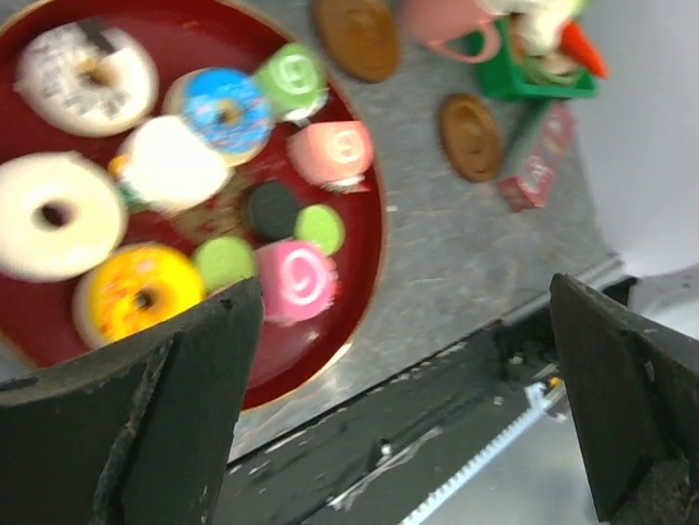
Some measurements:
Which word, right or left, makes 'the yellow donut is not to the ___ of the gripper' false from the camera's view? left
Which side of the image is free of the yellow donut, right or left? right
